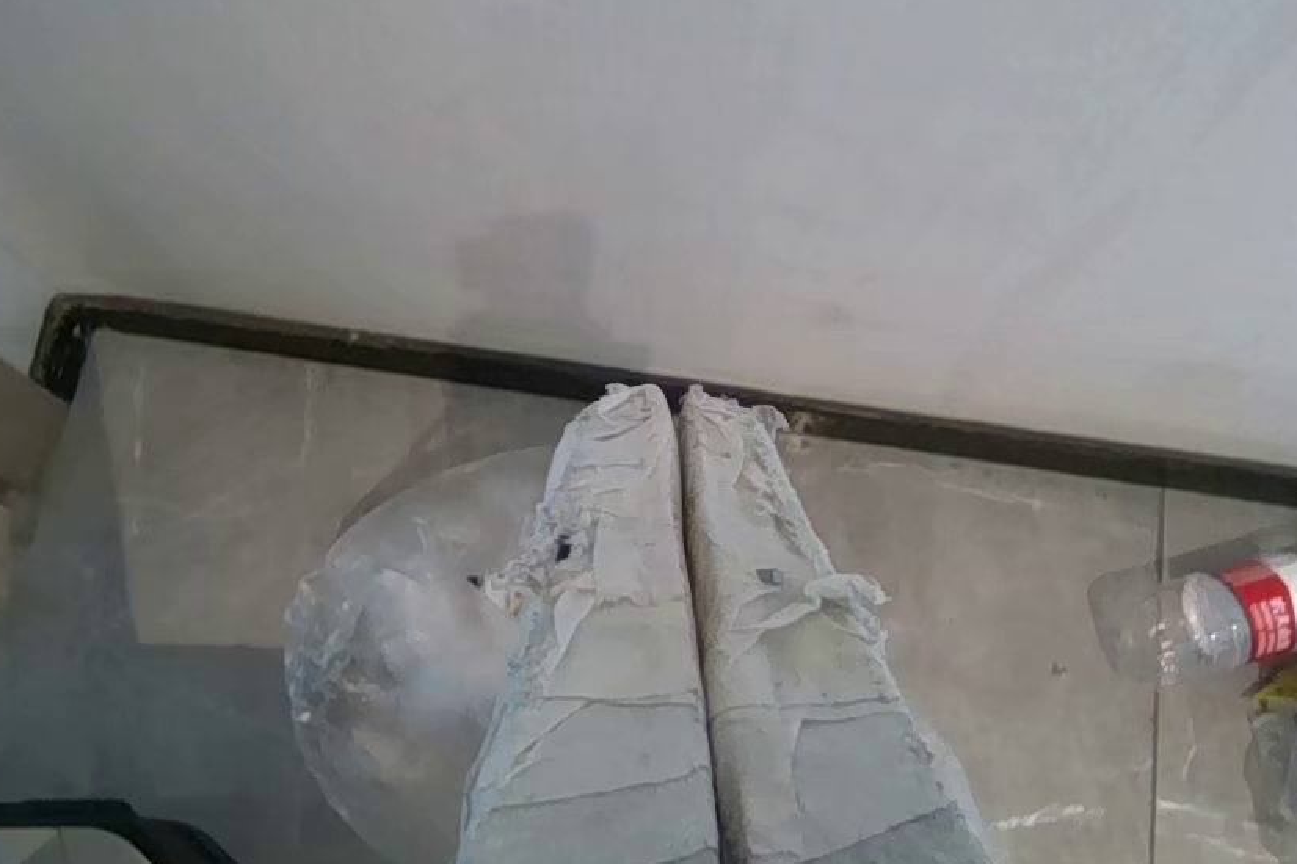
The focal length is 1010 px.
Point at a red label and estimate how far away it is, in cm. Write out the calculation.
Position in the image: (1252, 579)
Endpoints: (1248, 563), (1282, 653)
Span in the image = sqrt((1282 - 1248)^2 + (653 - 563)^2) = 96 px
True span ≈ 6.0 cm
Distance = focal length * true span / span in the image = 1010 * 6.0 / 96 = 63.1 cm
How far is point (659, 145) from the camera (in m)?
0.46
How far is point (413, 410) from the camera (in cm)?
75.8
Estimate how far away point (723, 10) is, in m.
0.37
